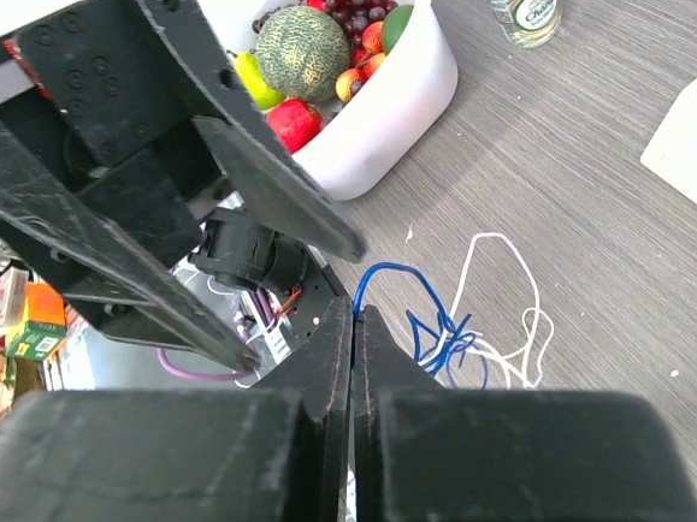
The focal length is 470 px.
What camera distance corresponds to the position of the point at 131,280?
5.72 inches

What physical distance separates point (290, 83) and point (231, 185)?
0.396 meters

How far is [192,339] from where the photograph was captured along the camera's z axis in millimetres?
160

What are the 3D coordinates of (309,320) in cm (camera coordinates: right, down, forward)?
(-4.6, 7.1, 56.5)

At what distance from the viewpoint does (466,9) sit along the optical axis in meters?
0.566

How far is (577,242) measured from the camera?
1.395ft

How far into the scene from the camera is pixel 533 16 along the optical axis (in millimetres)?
454

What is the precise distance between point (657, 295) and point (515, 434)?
424 millimetres

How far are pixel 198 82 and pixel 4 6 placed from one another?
0.543 metres

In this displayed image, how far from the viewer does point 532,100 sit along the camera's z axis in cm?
48.6

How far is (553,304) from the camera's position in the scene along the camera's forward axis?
1.390 ft

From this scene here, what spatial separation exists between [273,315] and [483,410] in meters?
0.582

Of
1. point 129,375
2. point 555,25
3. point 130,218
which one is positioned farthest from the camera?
point 129,375

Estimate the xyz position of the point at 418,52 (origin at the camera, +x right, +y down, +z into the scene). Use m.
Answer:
(0.065, -0.195, 0.434)

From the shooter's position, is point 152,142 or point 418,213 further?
point 418,213

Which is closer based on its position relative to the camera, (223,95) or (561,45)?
(223,95)

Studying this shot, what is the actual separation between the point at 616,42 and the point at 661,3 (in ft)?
0.163

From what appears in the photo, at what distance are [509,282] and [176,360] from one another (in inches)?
19.24

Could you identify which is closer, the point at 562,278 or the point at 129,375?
the point at 562,278

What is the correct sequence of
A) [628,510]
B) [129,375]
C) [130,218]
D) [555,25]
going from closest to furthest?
[628,510]
[130,218]
[555,25]
[129,375]

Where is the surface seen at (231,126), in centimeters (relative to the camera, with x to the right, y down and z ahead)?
(-4.2, -4.9, 17.1)

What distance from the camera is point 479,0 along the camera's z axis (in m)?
0.558

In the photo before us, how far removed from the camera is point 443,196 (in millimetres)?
518
